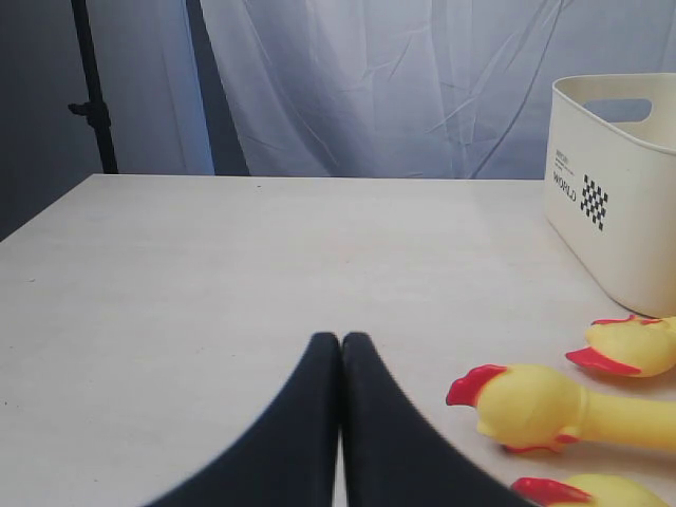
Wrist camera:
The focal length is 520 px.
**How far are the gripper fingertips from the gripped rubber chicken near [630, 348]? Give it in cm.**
30.3 centimeters

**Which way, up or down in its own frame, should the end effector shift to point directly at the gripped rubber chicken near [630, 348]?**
down

